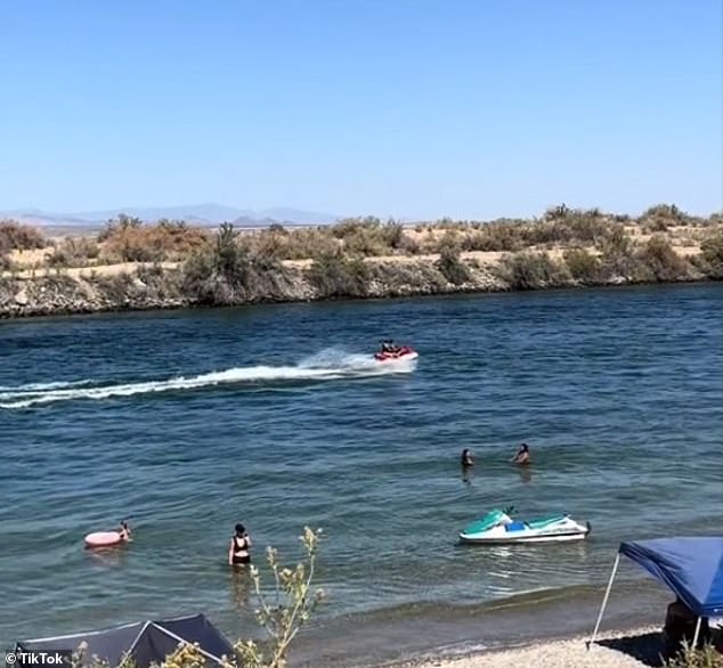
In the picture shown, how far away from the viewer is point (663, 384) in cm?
4425

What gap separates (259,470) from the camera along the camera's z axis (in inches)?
1259

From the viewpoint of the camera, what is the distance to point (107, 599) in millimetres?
21750

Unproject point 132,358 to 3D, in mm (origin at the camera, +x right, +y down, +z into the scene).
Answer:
(-11334, 1215, 53469)

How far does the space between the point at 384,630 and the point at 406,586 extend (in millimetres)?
2453

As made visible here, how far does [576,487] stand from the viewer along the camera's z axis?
29.0 meters

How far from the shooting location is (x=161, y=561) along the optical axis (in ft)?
78.7

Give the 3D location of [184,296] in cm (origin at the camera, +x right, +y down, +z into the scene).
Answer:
(-1264, -264, 7688)

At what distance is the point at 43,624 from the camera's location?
66.8ft

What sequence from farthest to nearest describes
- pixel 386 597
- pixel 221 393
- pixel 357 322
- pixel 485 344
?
pixel 357 322, pixel 485 344, pixel 221 393, pixel 386 597

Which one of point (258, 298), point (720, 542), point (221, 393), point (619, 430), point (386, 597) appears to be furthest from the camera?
point (258, 298)

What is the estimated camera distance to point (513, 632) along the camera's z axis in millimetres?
19328

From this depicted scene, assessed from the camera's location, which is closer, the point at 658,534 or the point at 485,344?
the point at 658,534

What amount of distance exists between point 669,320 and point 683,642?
50257mm

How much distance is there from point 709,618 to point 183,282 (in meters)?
64.9

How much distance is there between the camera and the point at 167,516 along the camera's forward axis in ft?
89.7

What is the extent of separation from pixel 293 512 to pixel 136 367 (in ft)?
84.0

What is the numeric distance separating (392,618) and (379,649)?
1592 mm

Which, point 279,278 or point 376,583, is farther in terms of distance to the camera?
point 279,278

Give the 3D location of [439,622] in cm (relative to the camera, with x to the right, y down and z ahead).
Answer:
(144, 533, 1988)

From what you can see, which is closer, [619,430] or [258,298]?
[619,430]

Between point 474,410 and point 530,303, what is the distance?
114 feet

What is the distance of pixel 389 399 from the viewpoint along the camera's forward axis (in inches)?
1686
